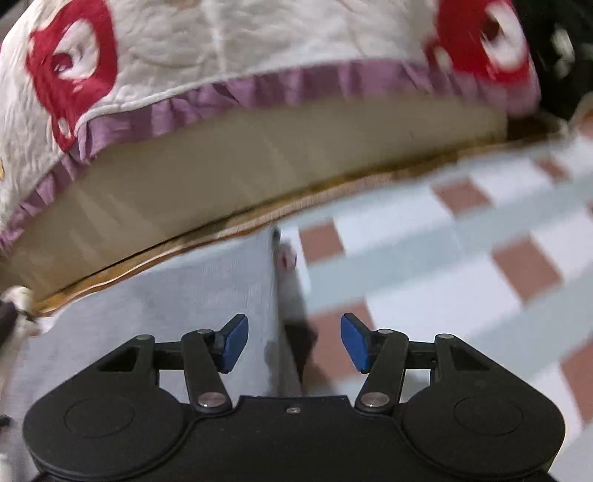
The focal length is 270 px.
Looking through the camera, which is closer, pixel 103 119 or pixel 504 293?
pixel 504 293

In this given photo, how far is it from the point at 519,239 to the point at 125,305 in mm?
470

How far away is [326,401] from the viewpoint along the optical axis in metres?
0.06

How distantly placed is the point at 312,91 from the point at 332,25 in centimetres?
9.4

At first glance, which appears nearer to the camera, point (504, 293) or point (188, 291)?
point (504, 293)

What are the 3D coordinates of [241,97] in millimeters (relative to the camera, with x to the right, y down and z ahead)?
(-65, -191, 295)

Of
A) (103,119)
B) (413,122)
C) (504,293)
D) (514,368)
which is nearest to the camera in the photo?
(514,368)

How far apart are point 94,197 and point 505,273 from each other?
22.86 inches

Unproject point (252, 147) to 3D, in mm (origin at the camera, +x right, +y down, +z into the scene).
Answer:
(-60, -149, 363)

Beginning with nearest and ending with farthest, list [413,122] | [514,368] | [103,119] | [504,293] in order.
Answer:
[514,368] < [504,293] < [103,119] < [413,122]

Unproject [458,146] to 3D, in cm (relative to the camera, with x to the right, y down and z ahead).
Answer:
(27.5, -18.0, 37.9)

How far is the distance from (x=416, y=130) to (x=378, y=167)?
85 mm

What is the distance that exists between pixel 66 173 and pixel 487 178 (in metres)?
0.65

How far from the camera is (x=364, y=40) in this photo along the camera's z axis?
252 millimetres

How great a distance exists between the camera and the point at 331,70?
0.28 meters

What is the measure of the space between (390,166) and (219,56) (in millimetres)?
294

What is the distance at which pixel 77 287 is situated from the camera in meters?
0.46

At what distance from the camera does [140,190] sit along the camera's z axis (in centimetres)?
37.9

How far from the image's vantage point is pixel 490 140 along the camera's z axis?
0.37m

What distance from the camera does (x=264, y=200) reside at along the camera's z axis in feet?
1.38

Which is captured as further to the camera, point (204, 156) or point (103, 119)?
point (204, 156)

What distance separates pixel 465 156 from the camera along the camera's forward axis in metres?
0.37

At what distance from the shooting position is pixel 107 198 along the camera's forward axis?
1.230 ft
